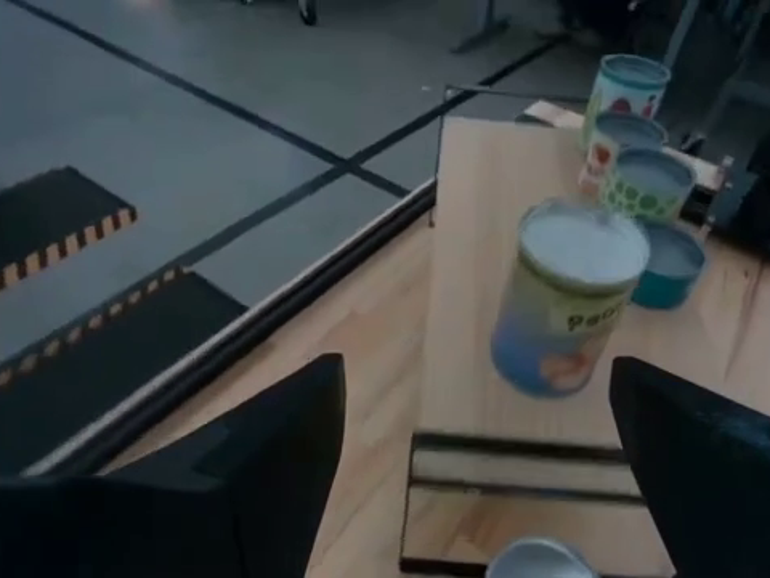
Which side of the frame should the arm head for if it wants to avoid the green-patterned can at (647, 190): left or right? Answer: left
To slide the silver-topped can at (624, 130) toward the centre of the photo, which side of it should you push on, left or right? Answer: right
After a vertical cut through the gripper's center, which piece, right or left, should I keep to get rid of the green-patterned can at (647, 190)? Answer: left
If I poke the silver-topped can at (624, 130) on its left side, will it slide toward the centre of the photo? Answer: no
